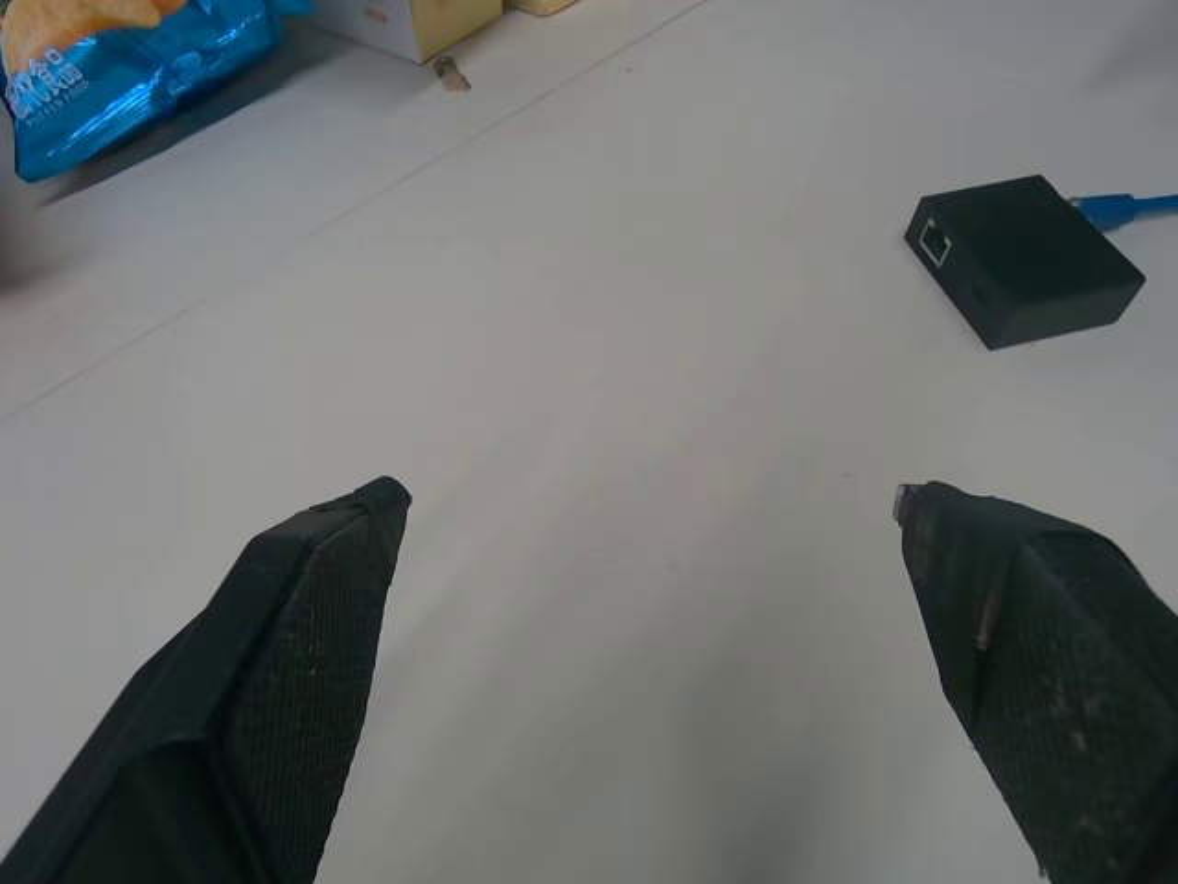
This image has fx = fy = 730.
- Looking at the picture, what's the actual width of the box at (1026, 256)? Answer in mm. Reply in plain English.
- The breadth of the box at (1026, 256) is about 60 millimetres.
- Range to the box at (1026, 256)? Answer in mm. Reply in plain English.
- The estimated depth of the box at (1026, 256) from the camera is 216 millimetres.
